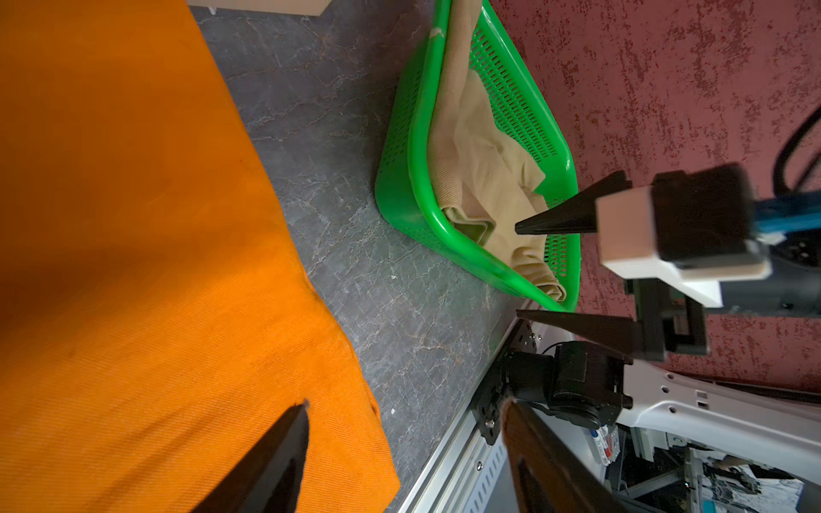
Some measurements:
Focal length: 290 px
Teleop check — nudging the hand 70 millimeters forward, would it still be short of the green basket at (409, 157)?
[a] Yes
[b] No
[a]
